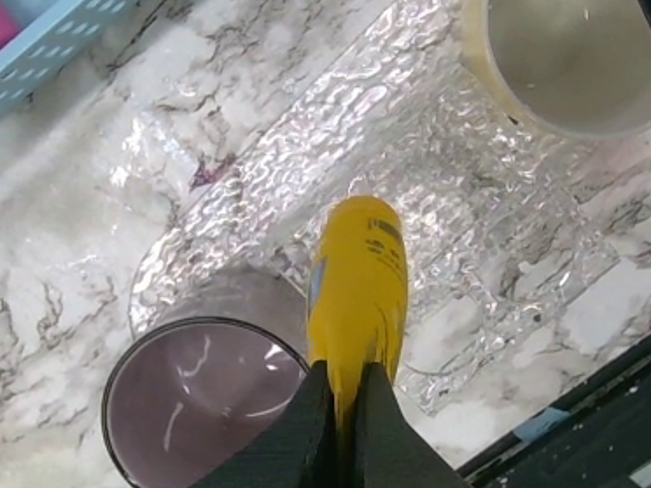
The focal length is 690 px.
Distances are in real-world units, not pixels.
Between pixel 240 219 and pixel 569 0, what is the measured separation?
18.3cm

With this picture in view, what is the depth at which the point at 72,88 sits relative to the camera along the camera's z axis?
0.334 meters

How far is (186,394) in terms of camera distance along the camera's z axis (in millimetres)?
347

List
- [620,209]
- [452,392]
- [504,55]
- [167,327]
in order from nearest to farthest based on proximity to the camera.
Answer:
[167,327], [504,55], [620,209], [452,392]

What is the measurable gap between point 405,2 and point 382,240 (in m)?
0.160

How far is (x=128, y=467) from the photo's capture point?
277 mm

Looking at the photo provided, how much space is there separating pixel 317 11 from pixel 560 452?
0.265 m

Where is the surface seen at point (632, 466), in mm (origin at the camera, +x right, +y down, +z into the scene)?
(175, 126, 369)

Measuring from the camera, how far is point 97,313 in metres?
0.358

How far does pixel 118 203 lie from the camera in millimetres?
345

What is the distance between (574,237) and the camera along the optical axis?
34.1 cm

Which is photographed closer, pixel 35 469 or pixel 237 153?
pixel 237 153

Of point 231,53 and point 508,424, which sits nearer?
point 231,53

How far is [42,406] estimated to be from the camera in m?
0.371

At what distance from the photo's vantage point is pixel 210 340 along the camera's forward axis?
1.138 ft

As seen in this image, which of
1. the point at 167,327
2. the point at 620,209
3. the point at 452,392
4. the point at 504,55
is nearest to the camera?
the point at 167,327

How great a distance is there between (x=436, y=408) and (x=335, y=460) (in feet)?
0.889

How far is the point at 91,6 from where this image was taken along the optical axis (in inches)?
10.84

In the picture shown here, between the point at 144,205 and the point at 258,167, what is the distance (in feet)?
0.195

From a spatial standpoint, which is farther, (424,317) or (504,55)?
(424,317)

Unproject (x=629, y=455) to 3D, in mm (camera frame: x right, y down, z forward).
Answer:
(172, 120, 368)

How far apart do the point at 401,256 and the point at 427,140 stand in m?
0.146

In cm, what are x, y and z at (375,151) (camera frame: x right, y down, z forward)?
(2.5, -4.4, 33.5)
